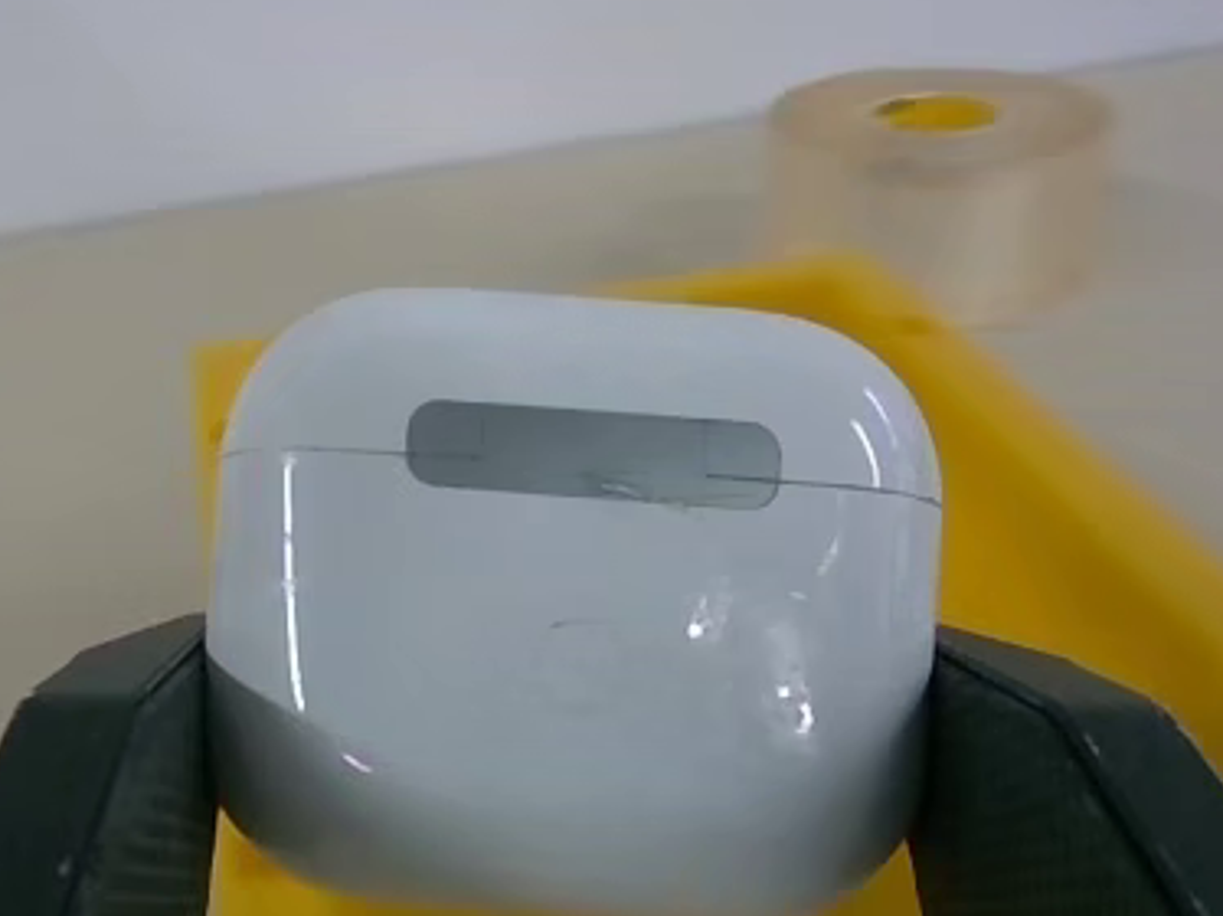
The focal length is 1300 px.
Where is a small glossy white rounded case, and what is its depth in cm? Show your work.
Location: (573, 593)
Edge pixels: (214, 574), (934, 638)
Apparent span = √((934 - 214)² + (638 - 574)²) = 723 px
True span ≈ 5.1 cm
Depth = focal length × true span / apparent span = 1300 × 5.1 / 723 = 9.2 cm
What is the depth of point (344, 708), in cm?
8.9
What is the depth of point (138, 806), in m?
0.075
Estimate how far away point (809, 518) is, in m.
0.089
